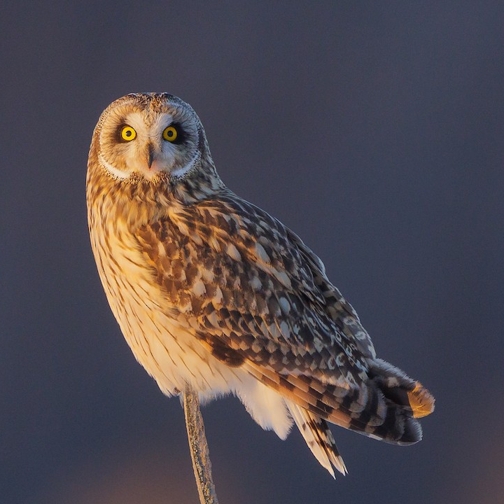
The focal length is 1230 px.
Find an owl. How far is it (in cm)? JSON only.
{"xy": [231, 288], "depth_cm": 95.7}
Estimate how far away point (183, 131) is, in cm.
94.6
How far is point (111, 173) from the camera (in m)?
0.97
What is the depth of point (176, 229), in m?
0.96
